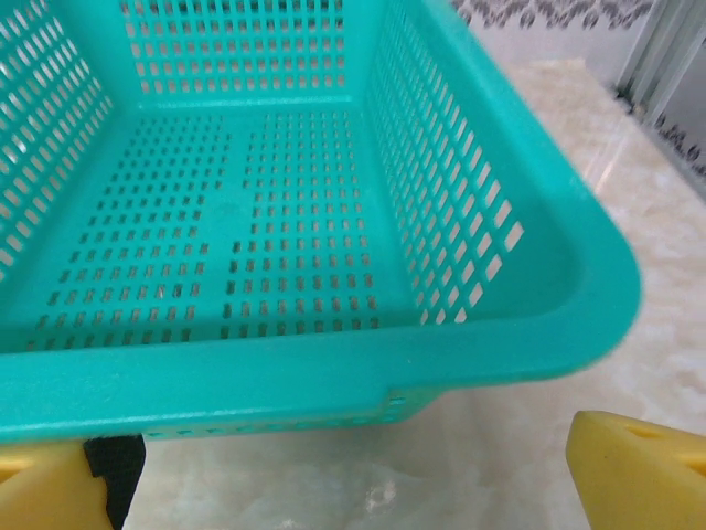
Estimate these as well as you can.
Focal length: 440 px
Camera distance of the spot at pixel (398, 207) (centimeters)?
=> Roughly 25.5 cm from the viewpoint.
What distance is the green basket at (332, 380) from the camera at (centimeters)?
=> About 8.1 cm.
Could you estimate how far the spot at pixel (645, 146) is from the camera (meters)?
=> It's roughly 0.334 m from the lens.
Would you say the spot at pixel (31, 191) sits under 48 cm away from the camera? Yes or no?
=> yes
